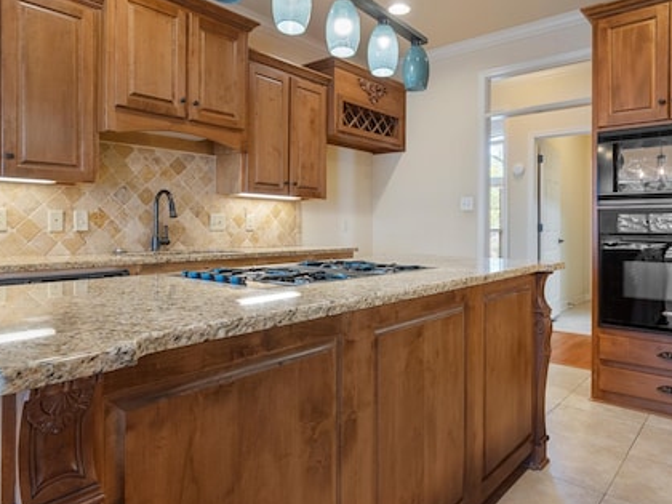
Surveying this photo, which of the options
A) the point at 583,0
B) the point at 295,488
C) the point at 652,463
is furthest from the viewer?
the point at 583,0

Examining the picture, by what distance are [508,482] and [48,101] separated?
9.01 ft

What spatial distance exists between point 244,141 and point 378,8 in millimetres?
1576

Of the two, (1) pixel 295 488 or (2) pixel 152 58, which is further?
(2) pixel 152 58

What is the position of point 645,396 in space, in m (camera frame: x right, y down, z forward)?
(1.84, 0.85, 2.79)

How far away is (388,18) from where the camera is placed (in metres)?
1.85

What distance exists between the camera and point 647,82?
2.65m

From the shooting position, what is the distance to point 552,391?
3190mm

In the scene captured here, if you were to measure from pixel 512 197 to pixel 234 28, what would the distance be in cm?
355

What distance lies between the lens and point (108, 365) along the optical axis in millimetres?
678

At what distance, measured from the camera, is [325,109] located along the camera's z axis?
3751mm

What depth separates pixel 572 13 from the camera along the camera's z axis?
3.36 m

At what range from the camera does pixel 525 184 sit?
5.09 meters

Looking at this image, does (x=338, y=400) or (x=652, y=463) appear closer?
(x=338, y=400)

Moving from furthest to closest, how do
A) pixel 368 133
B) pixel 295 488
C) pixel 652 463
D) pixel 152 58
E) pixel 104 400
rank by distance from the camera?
1. pixel 368 133
2. pixel 152 58
3. pixel 652 463
4. pixel 295 488
5. pixel 104 400

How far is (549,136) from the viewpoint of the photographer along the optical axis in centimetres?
492

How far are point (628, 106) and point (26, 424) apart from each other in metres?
3.18

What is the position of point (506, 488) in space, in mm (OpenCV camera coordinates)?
(723, 994, 2039)

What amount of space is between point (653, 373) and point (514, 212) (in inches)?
107

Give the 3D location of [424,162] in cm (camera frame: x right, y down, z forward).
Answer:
(83, -84, 436)

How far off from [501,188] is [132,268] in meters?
4.24

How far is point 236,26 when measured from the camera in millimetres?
2993
